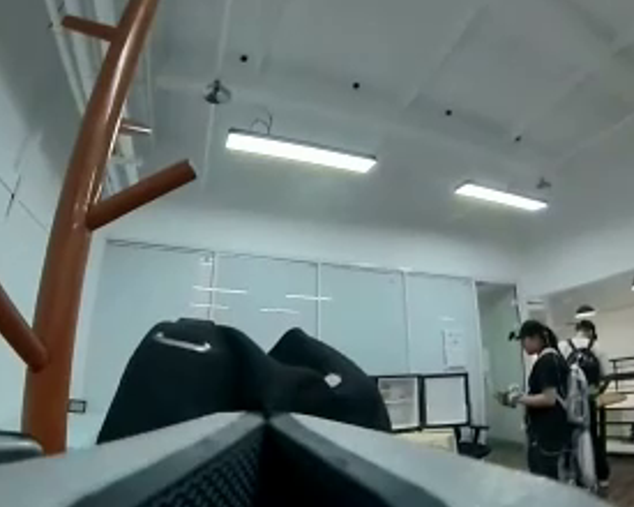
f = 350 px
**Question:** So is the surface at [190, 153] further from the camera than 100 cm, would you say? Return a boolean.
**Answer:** true

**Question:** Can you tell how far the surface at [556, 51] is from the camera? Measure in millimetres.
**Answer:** I'd say 2442 mm.

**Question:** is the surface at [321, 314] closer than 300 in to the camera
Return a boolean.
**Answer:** true

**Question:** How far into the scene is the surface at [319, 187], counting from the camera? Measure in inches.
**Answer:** The depth is 148.0 in.

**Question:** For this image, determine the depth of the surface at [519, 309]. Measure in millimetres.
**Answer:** 4291 mm, roughly.

